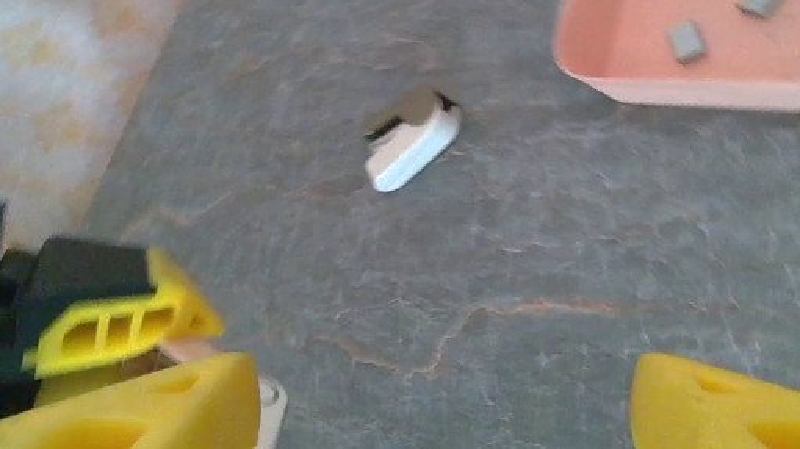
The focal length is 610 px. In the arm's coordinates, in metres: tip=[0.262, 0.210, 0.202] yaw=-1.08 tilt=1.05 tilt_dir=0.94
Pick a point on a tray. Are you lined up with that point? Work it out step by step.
Tray: pixel (673, 85)
Where the gripper would land if lowered vertically: (751, 413)
Gap right in the picture ≈ 0.004 m
Gap up in the picture ≈ 0.122 m
Picture right, in the arm's axes = (cos(yaw), sin(yaw)) = (cos(-1.08), sin(-1.08)) = (0.471, -0.882)
Picture up, in the arm's axes = (-sin(yaw), cos(yaw)) = (0.882, 0.471)
Move = gap right × picture right + gap up × picture up = 0.004 × (0.471, -0.882) + 0.122 × (0.882, 0.471) = (0.109, 0.054) m
Target = tip + move = (0.262, 0.210) + (0.109, 0.054) = (0.371, 0.264) m
Distance to move = √(0.109² + 0.054²) = 0.122 m
Lined up (within 0.02 m)? 0.122 ≥ 0.02, so no
